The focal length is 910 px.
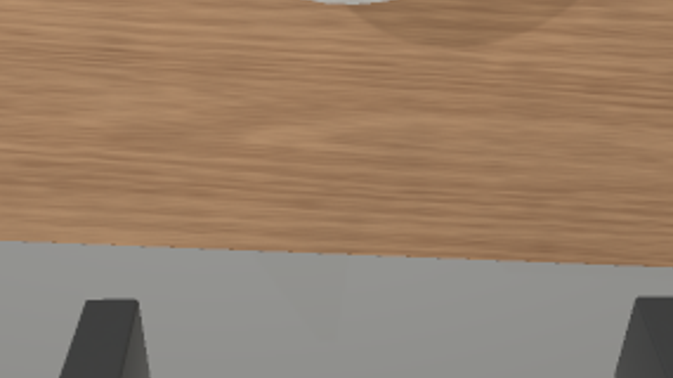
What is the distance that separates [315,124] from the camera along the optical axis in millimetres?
537

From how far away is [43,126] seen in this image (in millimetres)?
526

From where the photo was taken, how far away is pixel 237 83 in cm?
51.6

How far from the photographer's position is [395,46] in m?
0.507
